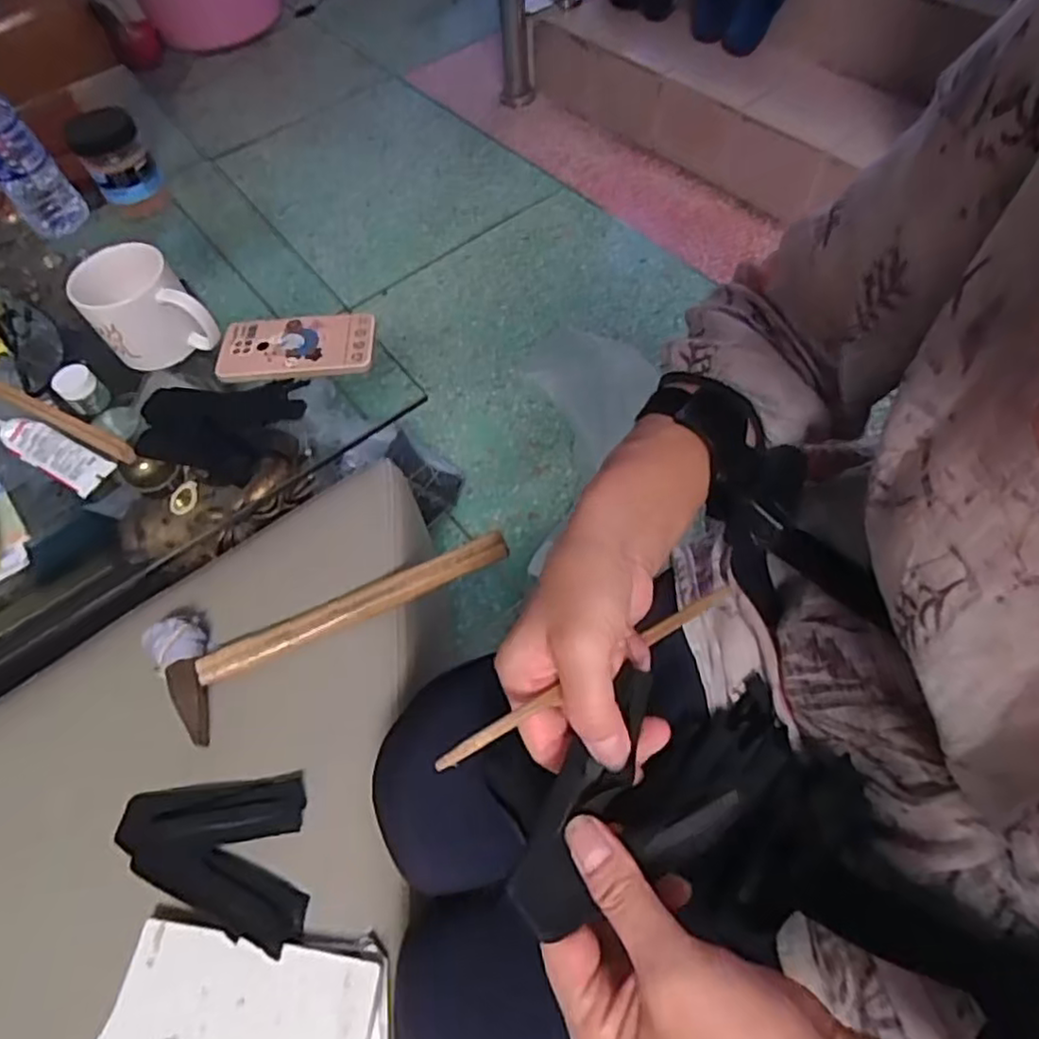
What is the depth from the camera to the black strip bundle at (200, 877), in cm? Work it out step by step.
Opposite edges: (116, 829), (301, 828)
Actual span parallel to the image plane ≈ 12.8 cm
Apparent span = √((301 − 116)² + (829 − 828)²) = 185 px
Focal length ≈ 660 px
Distance from the camera = focal length × actual span / apparent span = 660 × 12.8 / 185 = 45.7 cm
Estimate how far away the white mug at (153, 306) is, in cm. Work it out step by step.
Opposite edges: (92, 253), (182, 363)
Actual span parallel to the image plane ≈ 14.1 cm
Apparent span = √((182 − 92)² + (363 − 253)²) = 142 px
Distance from the camera = focal length × actual span / apparent span = 660 × 14.1 / 142 = 65.5 cm
